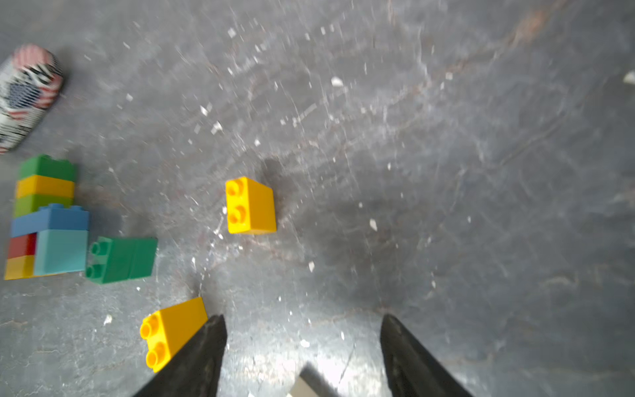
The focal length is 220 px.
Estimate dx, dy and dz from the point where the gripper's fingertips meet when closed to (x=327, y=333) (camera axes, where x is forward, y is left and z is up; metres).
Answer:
(0.053, -0.014, -0.033)

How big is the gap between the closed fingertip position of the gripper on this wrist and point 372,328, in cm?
6.7

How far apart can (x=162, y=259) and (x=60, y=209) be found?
0.121m

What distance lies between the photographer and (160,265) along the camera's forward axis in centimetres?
19.9

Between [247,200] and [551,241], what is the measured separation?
17.1 cm

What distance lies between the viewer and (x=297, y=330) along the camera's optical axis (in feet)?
0.506

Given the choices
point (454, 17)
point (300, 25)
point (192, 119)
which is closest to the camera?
point (454, 17)

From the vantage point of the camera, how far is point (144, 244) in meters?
0.194

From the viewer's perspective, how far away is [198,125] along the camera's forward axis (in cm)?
20.9

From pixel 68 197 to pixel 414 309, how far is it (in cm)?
35.4

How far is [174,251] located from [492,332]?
0.233 m

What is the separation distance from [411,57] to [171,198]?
22.6cm

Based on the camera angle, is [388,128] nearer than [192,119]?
Yes

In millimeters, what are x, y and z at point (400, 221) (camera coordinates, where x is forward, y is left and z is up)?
(144, -61, -14)

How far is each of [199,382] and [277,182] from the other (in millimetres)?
122

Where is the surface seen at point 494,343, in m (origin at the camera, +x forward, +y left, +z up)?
(0.121, -0.103, -0.074)

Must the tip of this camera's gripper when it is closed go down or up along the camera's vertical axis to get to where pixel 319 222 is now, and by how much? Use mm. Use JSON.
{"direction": "up", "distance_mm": 35}

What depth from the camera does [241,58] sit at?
8.07 inches

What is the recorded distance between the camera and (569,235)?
0.118 metres

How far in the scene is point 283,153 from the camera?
0.583ft

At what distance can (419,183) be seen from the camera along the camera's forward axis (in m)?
0.144

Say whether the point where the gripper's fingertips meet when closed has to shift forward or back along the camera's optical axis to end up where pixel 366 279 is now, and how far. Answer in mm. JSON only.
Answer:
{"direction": "forward", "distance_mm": 50}

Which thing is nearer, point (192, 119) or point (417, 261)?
point (417, 261)

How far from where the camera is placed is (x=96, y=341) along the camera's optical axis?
209 millimetres

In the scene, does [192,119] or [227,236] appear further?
[192,119]

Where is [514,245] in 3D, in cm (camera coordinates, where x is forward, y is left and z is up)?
(12.5, -11.7, -2.5)

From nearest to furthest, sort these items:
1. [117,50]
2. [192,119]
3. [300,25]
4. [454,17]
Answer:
1. [454,17]
2. [300,25]
3. [192,119]
4. [117,50]
